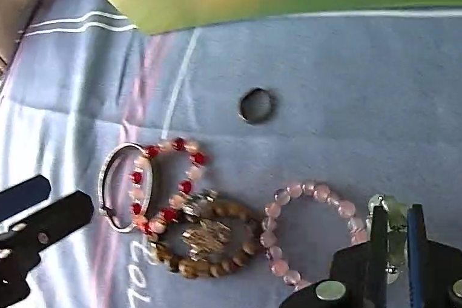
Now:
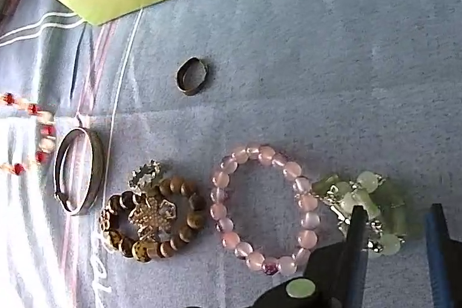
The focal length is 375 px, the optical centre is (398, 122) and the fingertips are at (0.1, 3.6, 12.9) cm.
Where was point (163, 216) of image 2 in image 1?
[217, 238]
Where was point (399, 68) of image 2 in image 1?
out of view
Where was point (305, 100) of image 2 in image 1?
[371, 146]
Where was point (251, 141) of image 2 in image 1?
[310, 178]
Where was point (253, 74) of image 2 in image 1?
[319, 113]
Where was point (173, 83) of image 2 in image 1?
[234, 110]
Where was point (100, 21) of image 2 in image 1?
[152, 31]
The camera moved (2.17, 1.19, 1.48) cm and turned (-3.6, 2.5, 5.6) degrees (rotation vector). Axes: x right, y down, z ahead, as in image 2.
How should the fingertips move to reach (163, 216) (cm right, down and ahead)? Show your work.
Match in image 1: (217, 238)
Lens distortion: too large to triangulate
Depth ≈ 15.2 cm
Right of the camera ≈ -11.5 cm
Down from the camera ≈ 4.6 cm
From the fingertips = (right, down, depth) − fingertips = (-11.5, 4.6, 15.2) − (0.1, 3.6, 12.9) = (-11.6, 1.0, 2.3) cm
Between the fingers? no
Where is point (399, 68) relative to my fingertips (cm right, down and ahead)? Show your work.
Match in image 1: out of view, so can't triangulate
Depth ≈ 16.6 cm
Right of the camera = (x − centre x) × depth / focal length = (399 − 398) × 16.6 / 375 = 0.0 cm
Down from the camera = (y − centre y) × depth / focal length = (68 − 122) × 16.6 / 375 = -2.4 cm
From the fingertips = (right, down, depth) − fingertips = (0.0, -2.4, 16.6) − (0.1, 3.6, 12.9) = (-0.1, -6.0, 3.7) cm
Between the fingers? no
